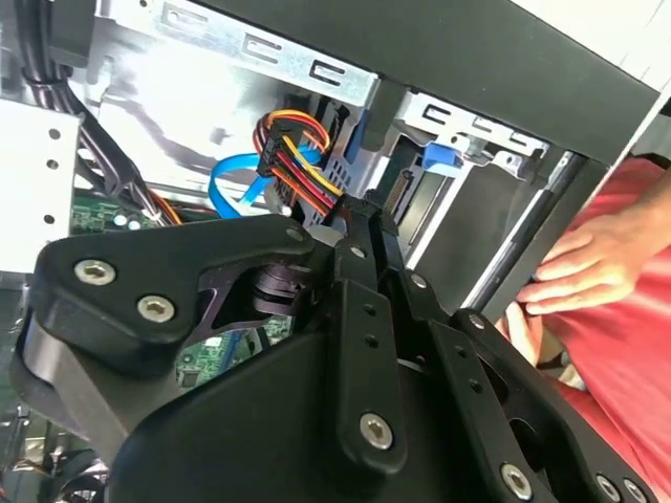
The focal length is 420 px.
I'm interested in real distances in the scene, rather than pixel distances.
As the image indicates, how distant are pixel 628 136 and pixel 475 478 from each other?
0.194 meters

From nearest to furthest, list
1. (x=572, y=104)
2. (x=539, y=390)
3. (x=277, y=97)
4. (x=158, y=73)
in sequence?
(x=539, y=390)
(x=572, y=104)
(x=158, y=73)
(x=277, y=97)

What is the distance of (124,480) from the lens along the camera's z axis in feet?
0.164

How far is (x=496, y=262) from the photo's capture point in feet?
0.733

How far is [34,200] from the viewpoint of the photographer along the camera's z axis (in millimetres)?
134

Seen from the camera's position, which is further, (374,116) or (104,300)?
(374,116)

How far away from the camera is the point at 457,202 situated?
276 millimetres

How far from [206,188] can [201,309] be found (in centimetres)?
25.0

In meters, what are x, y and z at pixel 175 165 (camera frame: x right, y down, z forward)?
(-0.117, -0.063, 0.308)

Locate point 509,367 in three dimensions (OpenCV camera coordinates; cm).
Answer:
(4.4, 2.9, 10.3)

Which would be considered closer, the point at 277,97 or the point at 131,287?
the point at 131,287

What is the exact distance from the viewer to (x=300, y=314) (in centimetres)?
11.3

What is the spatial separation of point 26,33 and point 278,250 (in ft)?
0.351

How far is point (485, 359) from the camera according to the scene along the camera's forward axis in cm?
10.7

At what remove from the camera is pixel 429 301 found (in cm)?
12.0

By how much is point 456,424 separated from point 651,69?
18.5 centimetres

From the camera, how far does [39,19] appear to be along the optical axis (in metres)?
0.124

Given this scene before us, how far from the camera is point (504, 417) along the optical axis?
0.078m

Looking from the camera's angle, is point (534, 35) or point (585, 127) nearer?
point (534, 35)

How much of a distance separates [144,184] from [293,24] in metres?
0.150

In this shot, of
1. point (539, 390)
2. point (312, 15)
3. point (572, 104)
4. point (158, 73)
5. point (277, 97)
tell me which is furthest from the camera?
point (277, 97)

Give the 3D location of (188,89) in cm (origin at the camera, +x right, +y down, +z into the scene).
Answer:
(-9.9, -10.9, 28.1)

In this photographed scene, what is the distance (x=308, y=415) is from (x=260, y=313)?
0.044 meters
